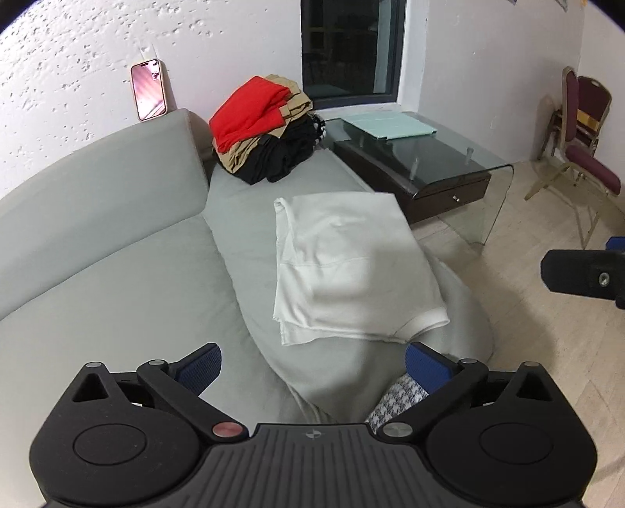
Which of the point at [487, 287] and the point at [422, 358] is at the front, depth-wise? the point at [422, 358]
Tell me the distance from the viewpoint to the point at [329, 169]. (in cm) 55.5 cm
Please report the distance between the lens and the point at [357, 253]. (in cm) 40.2 cm
